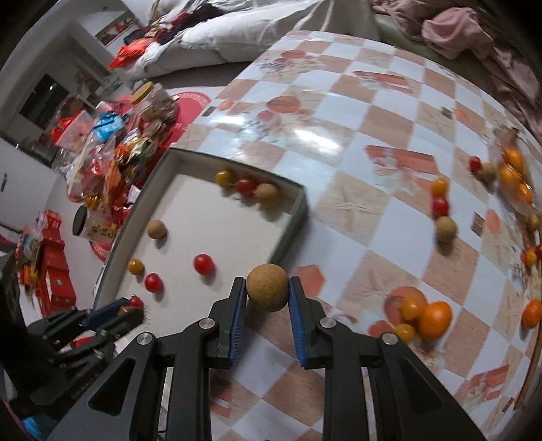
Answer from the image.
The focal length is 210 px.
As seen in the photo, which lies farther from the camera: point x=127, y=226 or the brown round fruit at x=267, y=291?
point x=127, y=226
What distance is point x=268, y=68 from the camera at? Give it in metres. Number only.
0.306
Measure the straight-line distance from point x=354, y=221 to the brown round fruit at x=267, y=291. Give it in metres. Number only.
0.128
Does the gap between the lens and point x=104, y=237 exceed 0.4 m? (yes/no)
yes
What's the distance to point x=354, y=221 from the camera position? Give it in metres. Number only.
0.193
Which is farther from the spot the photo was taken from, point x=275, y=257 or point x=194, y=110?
point x=194, y=110
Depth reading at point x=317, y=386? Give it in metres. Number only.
0.157
